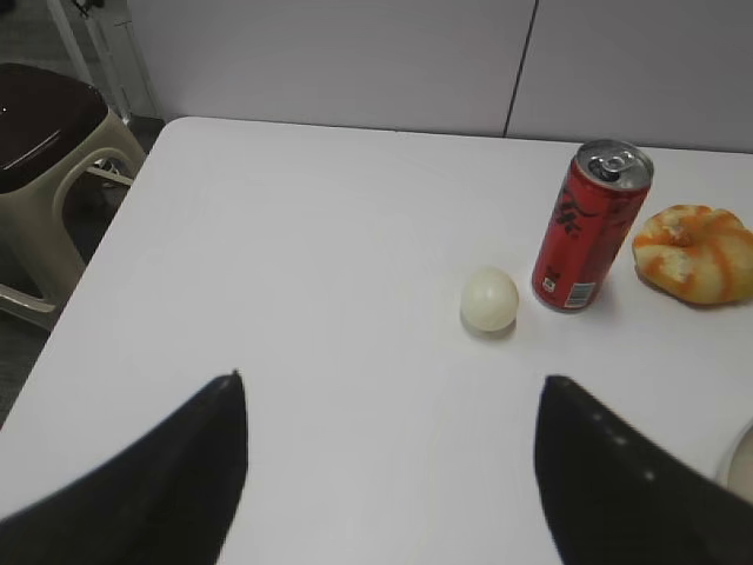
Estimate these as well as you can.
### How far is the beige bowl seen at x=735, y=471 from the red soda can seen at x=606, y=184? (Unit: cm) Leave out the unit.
21

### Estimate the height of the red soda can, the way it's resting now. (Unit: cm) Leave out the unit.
14

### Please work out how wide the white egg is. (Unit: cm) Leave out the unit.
4

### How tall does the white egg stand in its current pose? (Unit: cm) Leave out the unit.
4

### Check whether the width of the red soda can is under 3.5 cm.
No

